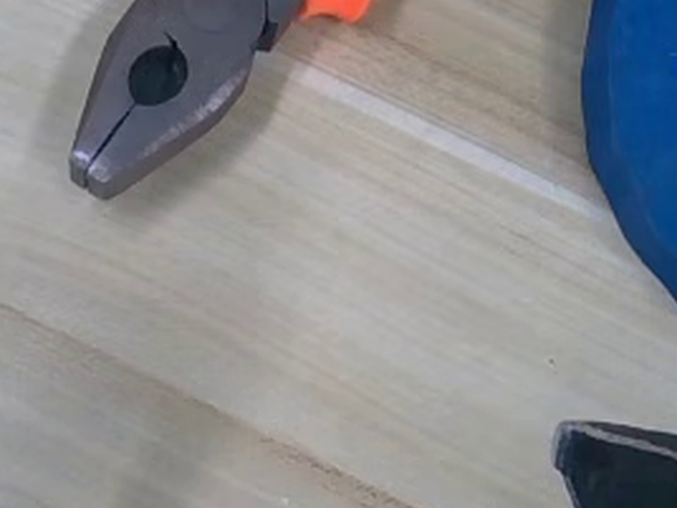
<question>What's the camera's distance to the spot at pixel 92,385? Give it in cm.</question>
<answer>18.5</answer>
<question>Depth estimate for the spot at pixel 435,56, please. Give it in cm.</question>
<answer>22.6</answer>
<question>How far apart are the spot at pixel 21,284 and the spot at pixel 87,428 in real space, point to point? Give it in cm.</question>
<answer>3.1</answer>
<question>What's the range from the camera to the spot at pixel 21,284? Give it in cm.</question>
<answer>18.8</answer>
